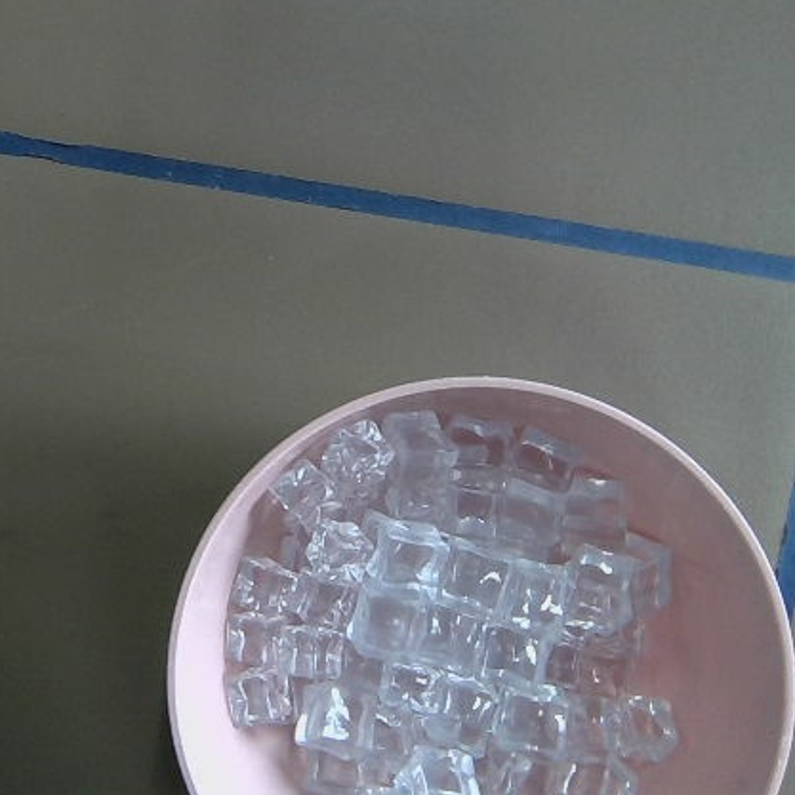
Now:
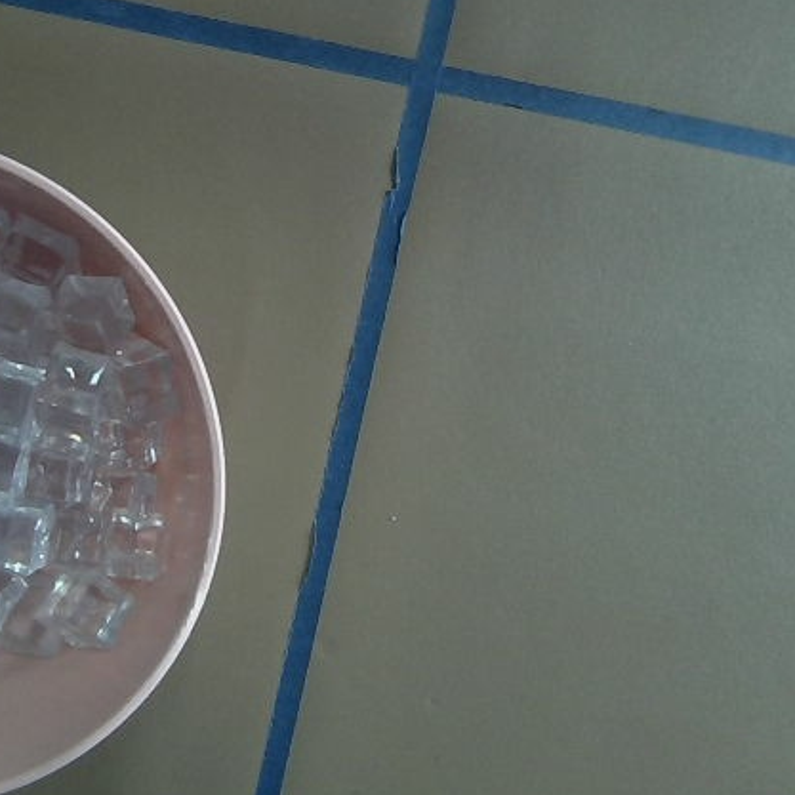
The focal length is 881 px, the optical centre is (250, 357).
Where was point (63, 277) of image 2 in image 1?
[570, 481]
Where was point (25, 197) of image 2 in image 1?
[569, 420]
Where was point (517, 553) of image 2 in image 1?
out of view
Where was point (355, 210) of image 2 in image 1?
[784, 400]
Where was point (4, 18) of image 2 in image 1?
[460, 240]
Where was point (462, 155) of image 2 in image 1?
out of view
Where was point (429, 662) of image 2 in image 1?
out of view
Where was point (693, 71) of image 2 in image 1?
out of view
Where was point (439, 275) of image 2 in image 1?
out of view
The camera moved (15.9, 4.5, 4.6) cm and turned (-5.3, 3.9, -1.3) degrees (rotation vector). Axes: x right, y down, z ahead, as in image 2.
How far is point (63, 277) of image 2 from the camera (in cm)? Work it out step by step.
Match in image 1: (570, 481)
Lens distortion: small
Corrected for the turn = (570, 481) rotated by (5.3, -3.9, 1.3) degrees = (499, 403)
Disparity in x = 499 − 63 = 436 px
Pixels from centre = 499 − 250 = 249 px
Depth = (focal length × move right − pixels from centre × move ahead) / disparity = (881 × 15.9 − 249 × 4.6) / 436 = (14007.9 − 1145.4) / 436 = 12862.5 / 436 = 29.5 cm
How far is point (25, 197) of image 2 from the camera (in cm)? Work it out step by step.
Match in image 1: (569, 420)
Lens distortion: small
Corrected for the turn = (569, 420) rotated by (5.3, -3.9, 1.3) degrees = (501, 344)
Disparity in x = 501 − 25 = 476 px
Pixels from centre = 501 − 250 = 251 px
Depth = (focal length × move right − pixels from centre × move ahead) / disparity = (881 × 15.9 − 251 × 4.6) / 476 = (14007.9 − 1154.6) / 476 = 12853.3 / 476 = 27.0 cm
